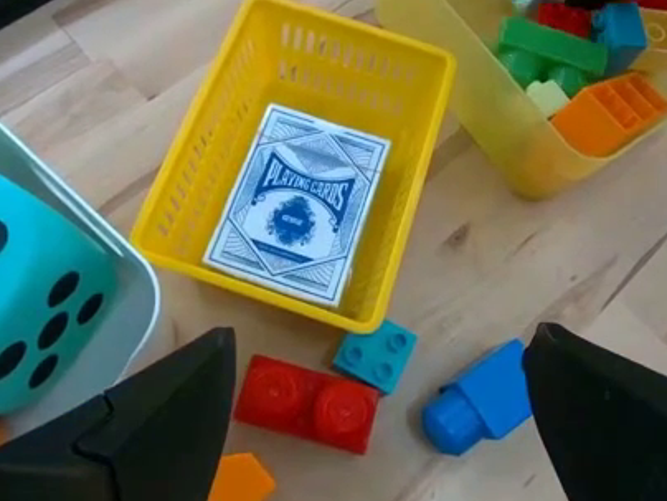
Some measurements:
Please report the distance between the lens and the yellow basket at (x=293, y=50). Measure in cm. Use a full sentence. Measured from the camera, the yellow basket at (x=293, y=50) is 29.5 centimeters away.
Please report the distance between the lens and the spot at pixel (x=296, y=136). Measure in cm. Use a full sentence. Measured from the camera, the spot at pixel (x=296, y=136) is 26.7 centimeters away.
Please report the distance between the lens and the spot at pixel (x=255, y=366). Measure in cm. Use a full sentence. Measured from the camera, the spot at pixel (x=255, y=366) is 24.1 centimeters away.
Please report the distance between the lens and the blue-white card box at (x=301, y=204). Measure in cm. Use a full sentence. Measured from the camera, the blue-white card box at (x=301, y=204) is 25.7 centimeters away.
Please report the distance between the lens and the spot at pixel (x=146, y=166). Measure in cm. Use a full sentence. Measured from the camera, the spot at pixel (x=146, y=166) is 30.0 centimeters away.
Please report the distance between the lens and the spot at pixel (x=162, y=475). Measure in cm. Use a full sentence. Measured from the camera, the spot at pixel (x=162, y=475) is 7.1 centimeters away.
